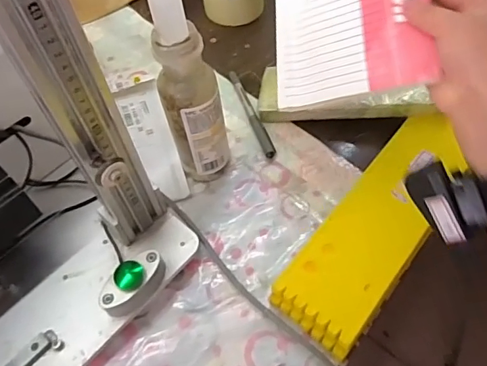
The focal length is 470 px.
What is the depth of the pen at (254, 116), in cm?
54.6
